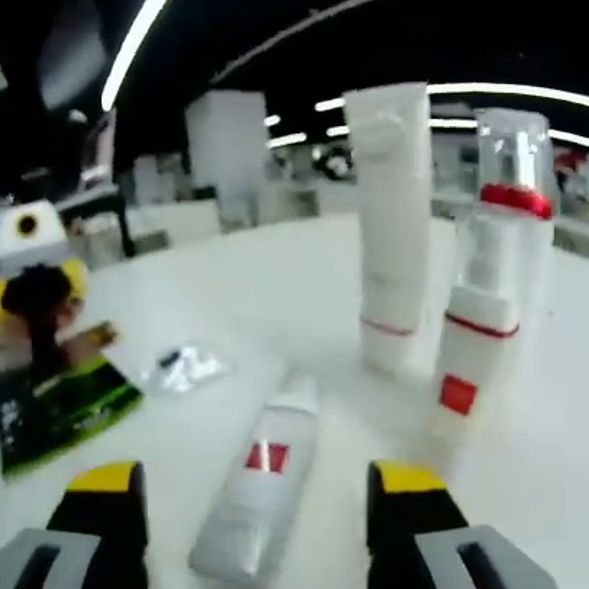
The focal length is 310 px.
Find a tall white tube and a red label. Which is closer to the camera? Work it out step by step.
Tall white tube: at (393, 222), depth ≈ 15.5 cm
Red label: at (267, 457), depth ≈ 11.8 cm
Depths: 11.8 < 15.5
Answer: red label
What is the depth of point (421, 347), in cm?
22.0
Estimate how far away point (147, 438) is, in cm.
16.8
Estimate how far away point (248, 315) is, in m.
0.30
